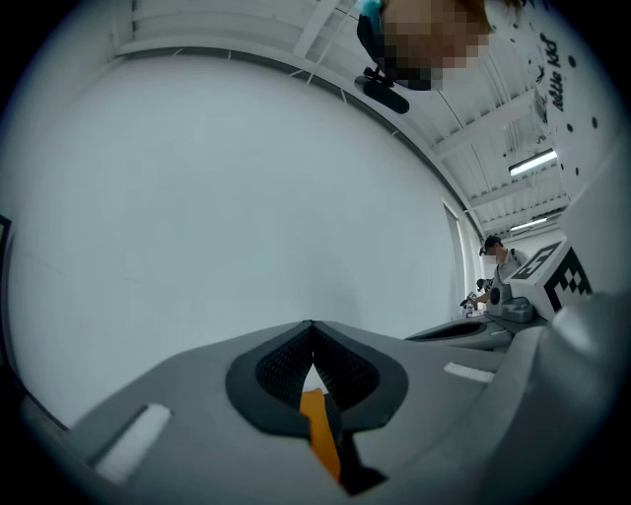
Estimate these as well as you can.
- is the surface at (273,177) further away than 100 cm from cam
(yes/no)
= no
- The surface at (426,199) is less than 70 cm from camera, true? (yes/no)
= no
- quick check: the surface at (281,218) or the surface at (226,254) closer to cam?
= surface at (226,254)
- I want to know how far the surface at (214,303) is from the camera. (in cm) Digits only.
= 36.7
